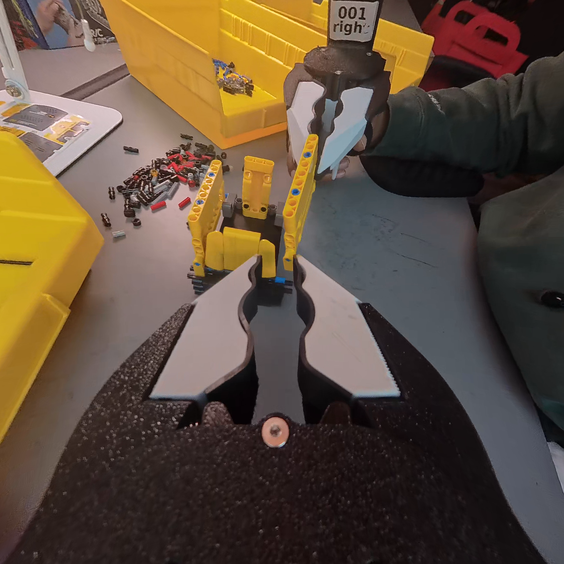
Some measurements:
### Of the spot at pixel (497, 178) and the spot at pixel (11, 236), which one is farther from the camera?
spot at pixel (497, 178)

### What is the distance between the camera and the spot at pixel (276, 213) (mm)? Digits only.
212

### Can you tell if the spot at pixel (550, 262) is more than 300 millimetres away from the camera? Answer yes or no.
no

### Camera-to-spot at pixel (341, 149) range (mm)? Digits only.
179

### Please report the distance between the lens and the spot at pixel (141, 199). In mm, please. Digits only.
250

### camera to the spot at pixel (450, 257) distance pls
In mm, please. Digits only.
276

